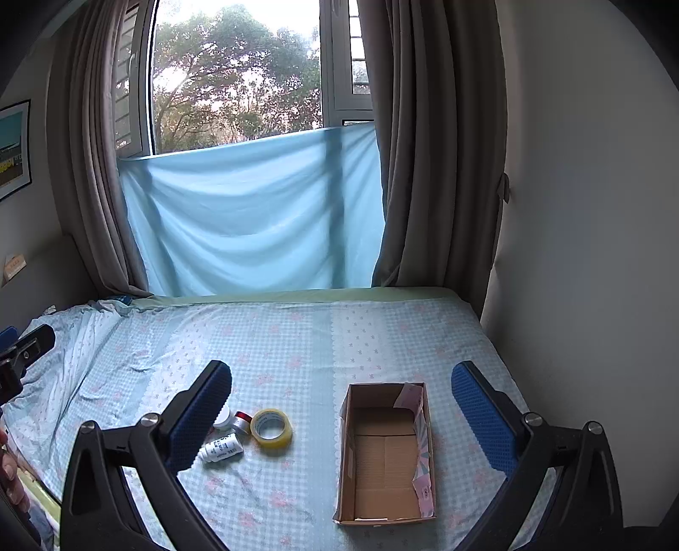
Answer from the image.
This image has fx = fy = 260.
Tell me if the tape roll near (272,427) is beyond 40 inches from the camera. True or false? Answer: False.
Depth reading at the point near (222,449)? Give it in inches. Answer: 18.8
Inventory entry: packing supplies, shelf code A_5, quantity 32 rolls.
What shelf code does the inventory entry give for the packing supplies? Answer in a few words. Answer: Shelf code A_5
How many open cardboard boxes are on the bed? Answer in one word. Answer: One
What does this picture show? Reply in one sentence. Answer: A gripper is held over a bed with a checked, floral cover, where an open box and a few small items lie in front of a curtained window.
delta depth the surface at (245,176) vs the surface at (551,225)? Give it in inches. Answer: 16.0
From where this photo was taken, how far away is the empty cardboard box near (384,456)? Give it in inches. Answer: 19.8
